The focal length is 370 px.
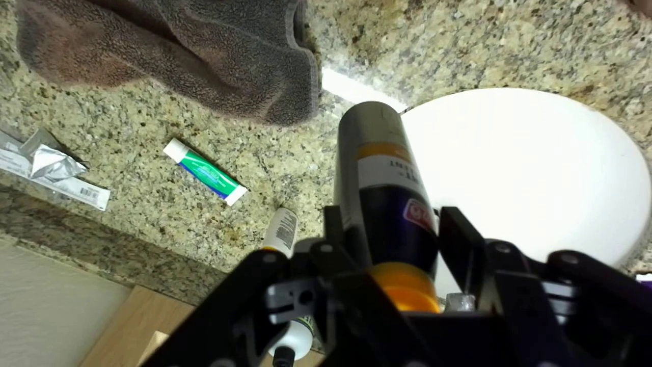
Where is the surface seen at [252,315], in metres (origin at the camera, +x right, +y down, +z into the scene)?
(-0.019, 0.034, 0.097)

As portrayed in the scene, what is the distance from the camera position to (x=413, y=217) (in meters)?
0.17

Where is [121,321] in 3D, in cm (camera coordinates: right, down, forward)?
(-26.1, 17.4, 48.0)

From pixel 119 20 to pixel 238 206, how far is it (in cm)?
26.9

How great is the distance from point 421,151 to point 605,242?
29.7cm

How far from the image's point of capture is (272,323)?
117 millimetres

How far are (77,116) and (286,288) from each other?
0.50 metres

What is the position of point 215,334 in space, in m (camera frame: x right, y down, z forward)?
(-0.025, 0.034, 0.086)

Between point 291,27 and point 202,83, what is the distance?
110 millimetres

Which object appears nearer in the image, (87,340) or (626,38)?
(626,38)

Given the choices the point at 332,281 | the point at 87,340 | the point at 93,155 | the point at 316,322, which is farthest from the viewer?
the point at 93,155

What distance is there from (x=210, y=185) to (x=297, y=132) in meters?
0.14

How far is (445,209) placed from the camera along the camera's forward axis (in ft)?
0.54

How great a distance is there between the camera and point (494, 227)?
52.4 centimetres

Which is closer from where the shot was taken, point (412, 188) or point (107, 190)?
point (412, 188)

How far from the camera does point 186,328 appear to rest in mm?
88

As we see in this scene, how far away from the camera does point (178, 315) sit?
0.51 meters

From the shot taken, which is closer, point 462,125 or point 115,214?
point 462,125

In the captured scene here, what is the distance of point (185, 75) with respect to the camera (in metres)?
0.38

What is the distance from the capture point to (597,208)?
0.49 m

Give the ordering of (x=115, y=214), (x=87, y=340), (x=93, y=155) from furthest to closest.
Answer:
1. (x=115, y=214)
2. (x=93, y=155)
3. (x=87, y=340)

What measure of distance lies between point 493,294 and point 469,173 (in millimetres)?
411

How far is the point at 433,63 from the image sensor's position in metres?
0.42
